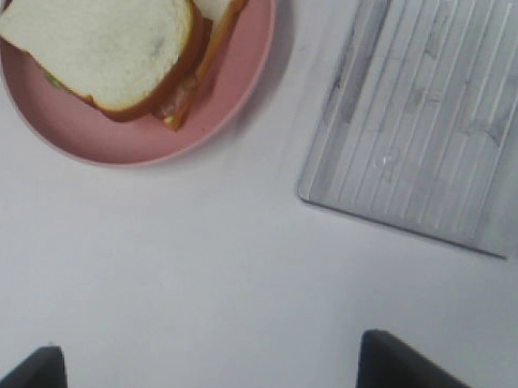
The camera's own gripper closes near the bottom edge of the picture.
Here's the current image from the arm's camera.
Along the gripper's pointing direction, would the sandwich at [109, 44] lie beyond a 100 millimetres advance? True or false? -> True
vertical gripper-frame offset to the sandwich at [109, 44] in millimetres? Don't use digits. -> Up sixty-five millimetres
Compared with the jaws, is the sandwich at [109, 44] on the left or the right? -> Left
